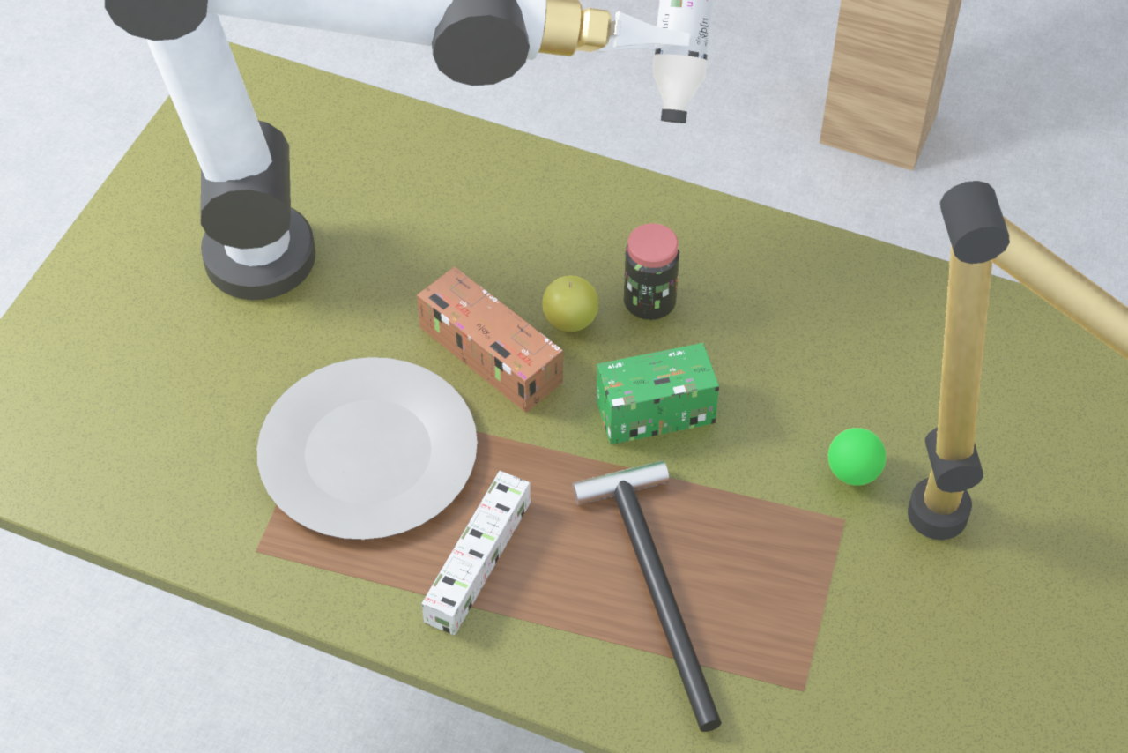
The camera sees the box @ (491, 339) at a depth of 7.5 ft.
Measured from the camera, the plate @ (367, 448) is 7.5 ft away.
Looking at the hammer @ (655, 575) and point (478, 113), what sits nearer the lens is the hammer @ (655, 575).
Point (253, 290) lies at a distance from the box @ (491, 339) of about 1.1 ft.
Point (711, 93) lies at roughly 12.5 ft from the camera.
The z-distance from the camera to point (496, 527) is 7.1 ft.
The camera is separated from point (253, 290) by 7.9 ft.
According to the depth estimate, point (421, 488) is 7.3 ft from the camera.
